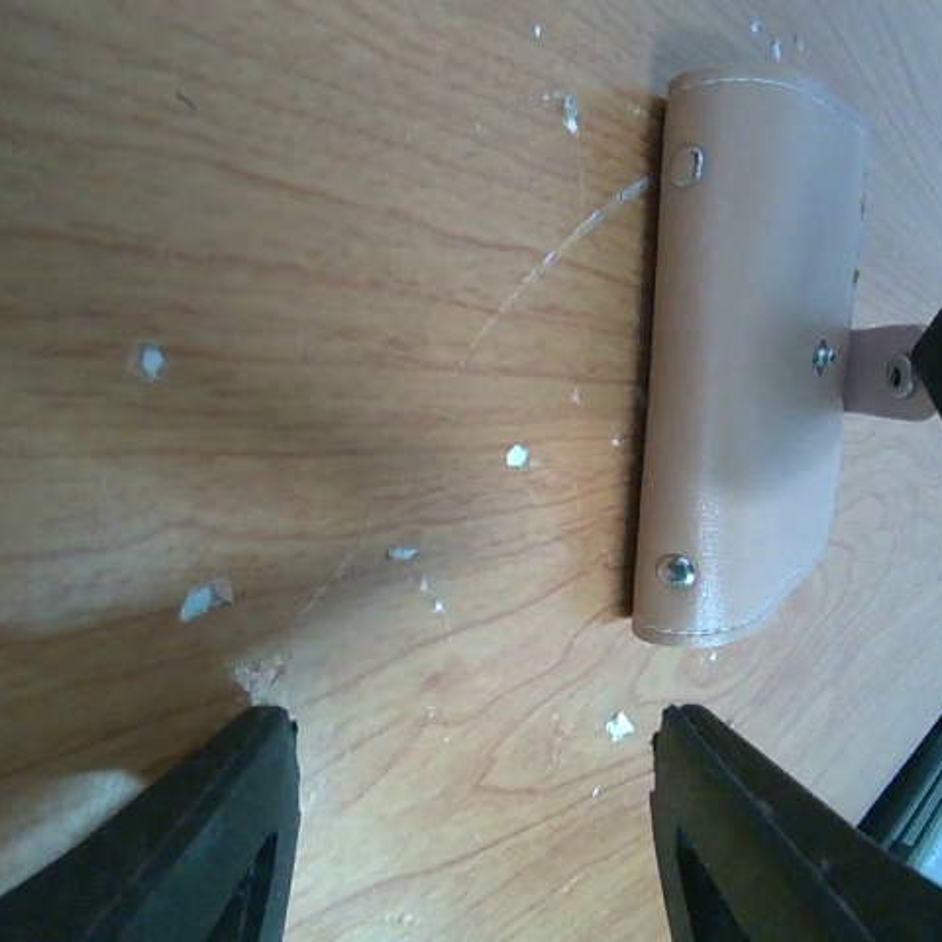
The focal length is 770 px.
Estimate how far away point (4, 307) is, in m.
0.068
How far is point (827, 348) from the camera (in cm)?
16.1
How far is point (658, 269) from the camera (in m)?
0.142
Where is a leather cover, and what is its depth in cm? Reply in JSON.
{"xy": [762, 236], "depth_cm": 13.7}
